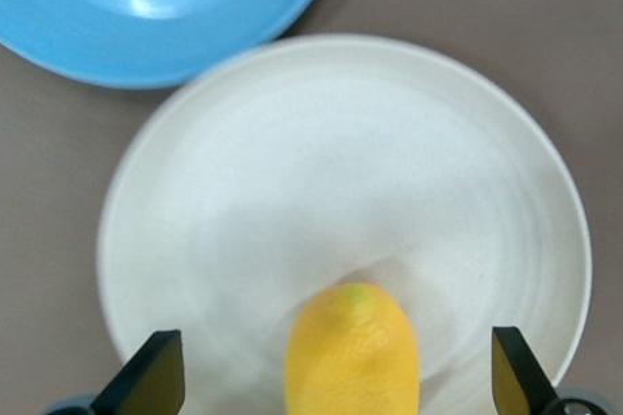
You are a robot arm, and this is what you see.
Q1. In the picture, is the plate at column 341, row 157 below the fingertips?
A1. No

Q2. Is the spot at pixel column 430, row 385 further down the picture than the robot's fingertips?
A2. Yes

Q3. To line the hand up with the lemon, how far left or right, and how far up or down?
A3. Right 0 cm / down 4 cm

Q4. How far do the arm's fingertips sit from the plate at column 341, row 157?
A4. 11 cm

